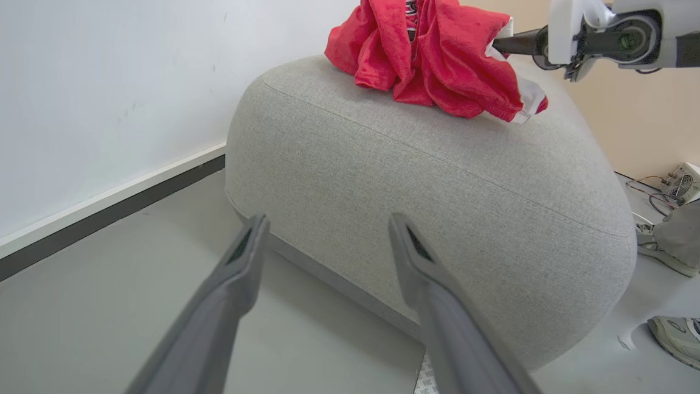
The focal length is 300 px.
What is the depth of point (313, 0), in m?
0.762
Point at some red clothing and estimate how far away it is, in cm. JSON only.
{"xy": [436, 52], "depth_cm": 33.6}
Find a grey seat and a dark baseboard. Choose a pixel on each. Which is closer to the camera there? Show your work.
Grey seat: pixel (418, 198), depth ~ 33.8 cm
Dark baseboard: pixel (84, 223), depth ~ 51.2 cm
Compare the depths: 33.8 < 51.2
Closer to the camera: grey seat
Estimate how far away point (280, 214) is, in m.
0.449
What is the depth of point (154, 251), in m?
0.535
